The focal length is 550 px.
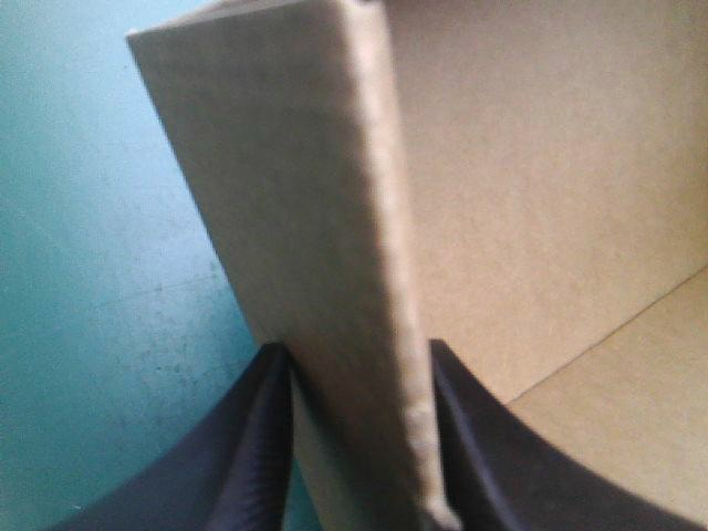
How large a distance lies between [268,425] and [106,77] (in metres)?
0.327

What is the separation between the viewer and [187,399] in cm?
30.3

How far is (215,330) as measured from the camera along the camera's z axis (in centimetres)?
31.9

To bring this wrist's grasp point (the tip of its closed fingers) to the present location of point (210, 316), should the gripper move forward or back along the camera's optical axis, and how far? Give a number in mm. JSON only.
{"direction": "forward", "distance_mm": 200}

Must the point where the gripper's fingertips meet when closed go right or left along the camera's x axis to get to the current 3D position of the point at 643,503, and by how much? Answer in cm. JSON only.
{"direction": "right", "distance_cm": 3.1}

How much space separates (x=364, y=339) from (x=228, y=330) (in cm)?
25.2

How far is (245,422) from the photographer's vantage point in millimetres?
84

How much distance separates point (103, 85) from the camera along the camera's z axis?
350 mm

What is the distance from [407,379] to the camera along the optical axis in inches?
3.11

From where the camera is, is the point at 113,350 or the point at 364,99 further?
the point at 113,350

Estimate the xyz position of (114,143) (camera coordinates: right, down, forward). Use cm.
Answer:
(-14.5, -5.9, 34.0)

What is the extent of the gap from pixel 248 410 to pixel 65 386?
0.249 m

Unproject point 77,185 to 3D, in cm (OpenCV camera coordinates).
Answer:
(-16.0, -3.1, 32.6)

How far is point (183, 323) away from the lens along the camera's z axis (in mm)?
316

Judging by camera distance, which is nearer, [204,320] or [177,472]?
[177,472]

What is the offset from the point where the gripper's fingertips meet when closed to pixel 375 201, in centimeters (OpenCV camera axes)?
(0.2, -3.6, -5.5)

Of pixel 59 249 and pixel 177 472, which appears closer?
pixel 177 472

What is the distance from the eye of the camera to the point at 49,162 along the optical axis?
0.326 metres

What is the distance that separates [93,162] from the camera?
333mm

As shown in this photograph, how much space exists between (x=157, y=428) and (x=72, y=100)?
20.5 centimetres

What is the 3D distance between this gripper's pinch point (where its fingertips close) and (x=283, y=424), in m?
0.023

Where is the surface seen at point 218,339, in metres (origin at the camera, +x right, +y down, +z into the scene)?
(-0.076, 0.059, 0.318)

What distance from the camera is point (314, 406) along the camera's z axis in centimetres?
12.6

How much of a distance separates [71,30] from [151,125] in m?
0.082

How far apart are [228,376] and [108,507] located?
25.7 cm
